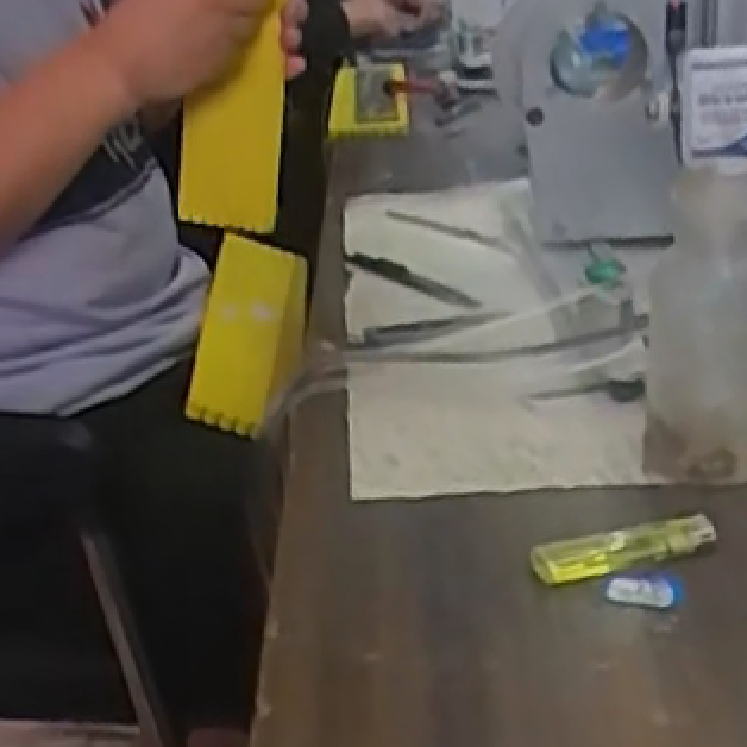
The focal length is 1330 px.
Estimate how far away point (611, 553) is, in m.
0.563
